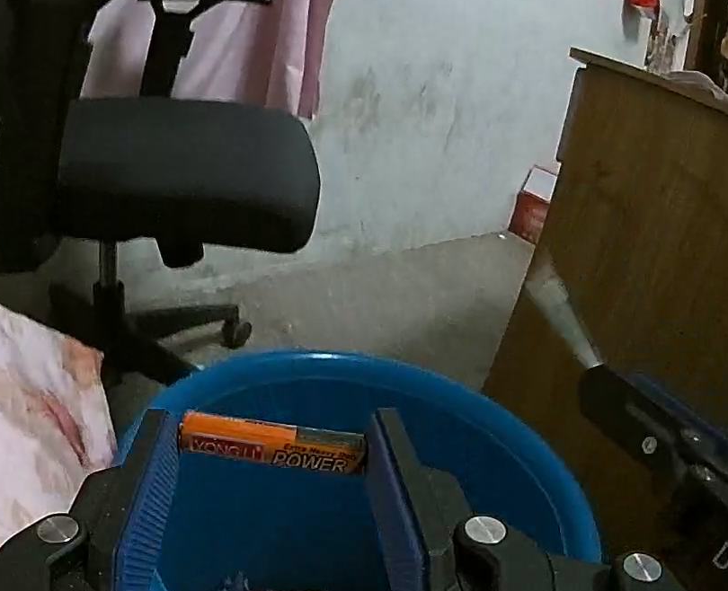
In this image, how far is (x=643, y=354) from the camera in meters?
0.665

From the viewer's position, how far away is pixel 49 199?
421 millimetres

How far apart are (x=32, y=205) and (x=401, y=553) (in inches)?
17.94

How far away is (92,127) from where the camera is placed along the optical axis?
0.577m

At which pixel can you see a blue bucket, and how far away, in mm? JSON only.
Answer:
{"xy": [551, 487], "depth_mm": 324}

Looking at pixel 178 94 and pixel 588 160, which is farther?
pixel 178 94

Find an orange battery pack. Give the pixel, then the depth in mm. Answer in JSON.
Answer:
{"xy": [272, 453], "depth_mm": 117}

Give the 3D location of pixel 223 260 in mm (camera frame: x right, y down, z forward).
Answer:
(-345, -85, 1329)

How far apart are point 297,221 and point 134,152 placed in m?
0.186

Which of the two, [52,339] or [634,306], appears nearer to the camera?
[52,339]

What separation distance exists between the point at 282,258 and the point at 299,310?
18.6cm

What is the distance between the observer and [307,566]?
1.458 ft

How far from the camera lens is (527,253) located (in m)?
2.130

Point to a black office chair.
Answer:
(119, 101)

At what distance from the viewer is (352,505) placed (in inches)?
16.74

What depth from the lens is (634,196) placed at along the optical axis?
2.086 ft

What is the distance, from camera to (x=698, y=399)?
2.042ft

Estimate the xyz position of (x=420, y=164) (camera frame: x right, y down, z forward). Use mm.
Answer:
(179, -398, 1663)

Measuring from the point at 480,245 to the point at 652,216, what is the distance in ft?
4.690

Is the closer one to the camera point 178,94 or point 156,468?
point 156,468
